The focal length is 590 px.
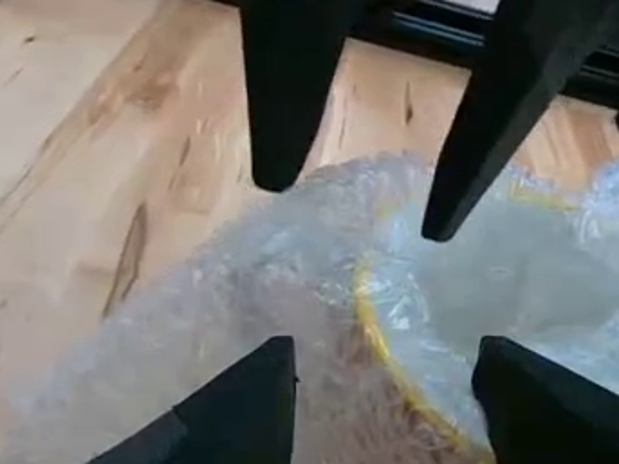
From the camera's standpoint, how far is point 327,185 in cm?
14.3

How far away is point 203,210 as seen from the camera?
28.0 cm

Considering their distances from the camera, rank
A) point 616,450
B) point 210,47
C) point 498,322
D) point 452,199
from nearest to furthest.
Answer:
1. point 616,450
2. point 452,199
3. point 498,322
4. point 210,47

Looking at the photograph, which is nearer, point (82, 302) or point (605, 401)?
point (605, 401)

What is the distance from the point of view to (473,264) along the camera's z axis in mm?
148

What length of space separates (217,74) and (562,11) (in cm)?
30.0

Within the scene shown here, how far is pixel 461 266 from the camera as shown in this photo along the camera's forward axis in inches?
5.80

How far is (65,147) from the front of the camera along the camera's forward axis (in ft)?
0.960

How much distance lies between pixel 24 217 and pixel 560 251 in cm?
21.5

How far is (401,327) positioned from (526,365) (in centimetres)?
3.2

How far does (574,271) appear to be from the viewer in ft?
0.472

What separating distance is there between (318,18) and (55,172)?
19.6 centimetres

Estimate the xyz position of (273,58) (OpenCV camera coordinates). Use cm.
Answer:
(-0.7, -3.5, 12.0)

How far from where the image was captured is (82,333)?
21.8 cm

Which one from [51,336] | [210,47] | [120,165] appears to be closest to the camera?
[51,336]

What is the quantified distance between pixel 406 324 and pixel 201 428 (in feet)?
0.190

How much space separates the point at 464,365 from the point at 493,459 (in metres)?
0.019

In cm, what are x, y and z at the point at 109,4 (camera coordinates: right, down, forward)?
(-13.4, -15.3, 40.8)

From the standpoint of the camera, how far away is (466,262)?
148mm

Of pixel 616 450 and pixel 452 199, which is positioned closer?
pixel 616 450

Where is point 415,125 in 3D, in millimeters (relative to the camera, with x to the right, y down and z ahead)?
(68, -67, 373)

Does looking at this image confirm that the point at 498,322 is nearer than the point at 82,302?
Yes

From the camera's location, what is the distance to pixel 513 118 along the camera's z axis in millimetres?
101
